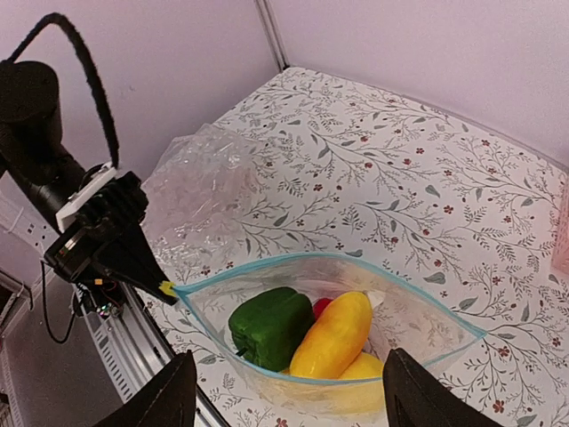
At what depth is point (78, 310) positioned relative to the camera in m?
0.532

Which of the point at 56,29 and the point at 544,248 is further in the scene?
the point at 56,29

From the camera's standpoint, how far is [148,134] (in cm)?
71.0

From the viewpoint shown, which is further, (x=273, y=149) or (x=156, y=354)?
(x=273, y=149)

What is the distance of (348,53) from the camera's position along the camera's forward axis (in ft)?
2.257

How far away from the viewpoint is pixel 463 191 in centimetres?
46.0

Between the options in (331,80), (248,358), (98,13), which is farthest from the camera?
(331,80)

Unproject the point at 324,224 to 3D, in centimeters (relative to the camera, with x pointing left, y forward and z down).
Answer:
(-6.4, 50.3, 2.1)

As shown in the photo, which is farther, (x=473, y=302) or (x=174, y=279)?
(x=174, y=279)

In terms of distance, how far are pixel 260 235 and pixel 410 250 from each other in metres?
0.250

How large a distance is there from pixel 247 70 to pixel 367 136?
1.500 feet

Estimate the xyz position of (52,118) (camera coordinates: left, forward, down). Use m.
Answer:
(0.160, 0.158, -0.064)

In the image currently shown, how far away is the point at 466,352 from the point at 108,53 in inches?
33.87

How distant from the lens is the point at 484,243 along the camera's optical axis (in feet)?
1.312

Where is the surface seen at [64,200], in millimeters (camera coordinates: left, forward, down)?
(175, 196, -9)

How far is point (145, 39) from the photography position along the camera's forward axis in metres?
0.579

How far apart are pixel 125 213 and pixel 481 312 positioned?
43.2 cm

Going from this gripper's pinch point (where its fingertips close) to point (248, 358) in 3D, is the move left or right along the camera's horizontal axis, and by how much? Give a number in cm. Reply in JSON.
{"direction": "left", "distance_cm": 4.2}

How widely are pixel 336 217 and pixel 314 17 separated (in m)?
0.535

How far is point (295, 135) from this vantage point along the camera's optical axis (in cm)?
65.3

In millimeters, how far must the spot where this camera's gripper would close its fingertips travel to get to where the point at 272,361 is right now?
225

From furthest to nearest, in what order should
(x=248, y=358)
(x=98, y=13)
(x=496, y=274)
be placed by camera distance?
(x=98, y=13) → (x=496, y=274) → (x=248, y=358)

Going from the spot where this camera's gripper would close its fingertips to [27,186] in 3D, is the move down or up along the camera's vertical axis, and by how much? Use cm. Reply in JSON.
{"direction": "up", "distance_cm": 7.4}

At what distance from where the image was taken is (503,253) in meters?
0.380

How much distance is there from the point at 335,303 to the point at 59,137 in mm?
313

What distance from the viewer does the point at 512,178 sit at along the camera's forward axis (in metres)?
0.443

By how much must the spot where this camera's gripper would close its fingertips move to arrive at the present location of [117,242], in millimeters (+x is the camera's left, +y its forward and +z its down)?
(129, 112, -29)
